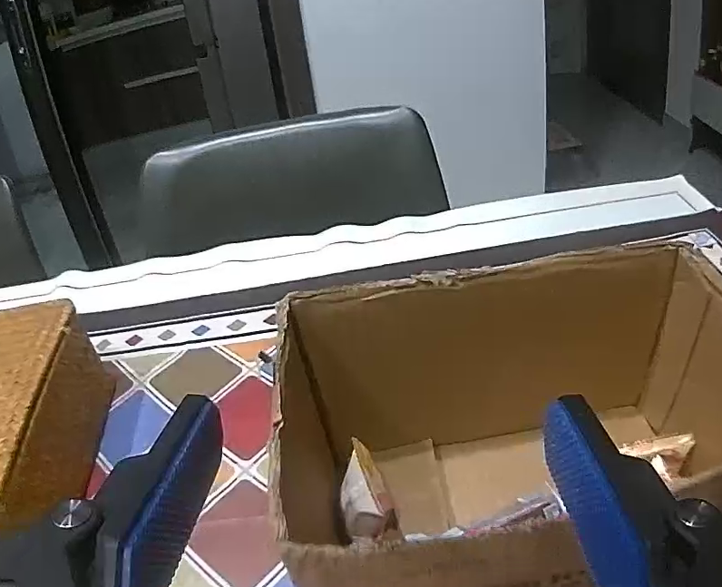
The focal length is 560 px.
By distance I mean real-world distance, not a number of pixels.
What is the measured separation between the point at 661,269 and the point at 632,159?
2.272m

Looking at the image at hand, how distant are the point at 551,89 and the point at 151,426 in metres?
3.225

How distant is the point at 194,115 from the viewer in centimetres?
313.3

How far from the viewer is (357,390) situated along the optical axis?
33.1 centimetres

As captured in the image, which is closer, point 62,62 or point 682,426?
point 682,426

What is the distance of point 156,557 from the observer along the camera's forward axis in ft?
0.265

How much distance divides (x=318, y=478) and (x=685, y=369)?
223 millimetres

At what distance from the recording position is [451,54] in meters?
1.247

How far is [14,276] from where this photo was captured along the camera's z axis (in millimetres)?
723

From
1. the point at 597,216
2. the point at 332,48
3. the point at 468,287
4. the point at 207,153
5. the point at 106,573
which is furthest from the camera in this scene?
the point at 332,48

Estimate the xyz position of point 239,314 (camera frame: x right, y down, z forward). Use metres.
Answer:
(-0.119, 0.021, 0.540)

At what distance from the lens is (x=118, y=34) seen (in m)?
2.811

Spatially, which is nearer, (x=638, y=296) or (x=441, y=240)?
(x=638, y=296)

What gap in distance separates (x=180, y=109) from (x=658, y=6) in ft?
9.002

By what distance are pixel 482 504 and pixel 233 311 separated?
0.315 metres

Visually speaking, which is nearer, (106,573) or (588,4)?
(106,573)

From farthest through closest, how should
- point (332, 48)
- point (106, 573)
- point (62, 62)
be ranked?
point (62, 62) → point (332, 48) → point (106, 573)

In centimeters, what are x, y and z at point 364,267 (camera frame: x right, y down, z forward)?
(0.3, -2.7, 57.4)

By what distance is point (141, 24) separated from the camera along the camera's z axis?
9.132ft

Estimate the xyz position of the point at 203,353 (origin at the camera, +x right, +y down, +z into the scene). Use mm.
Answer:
(-145, 56, 499)

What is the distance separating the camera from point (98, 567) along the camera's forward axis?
0.071m

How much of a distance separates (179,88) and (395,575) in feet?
10.909

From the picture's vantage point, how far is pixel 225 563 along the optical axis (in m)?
0.326
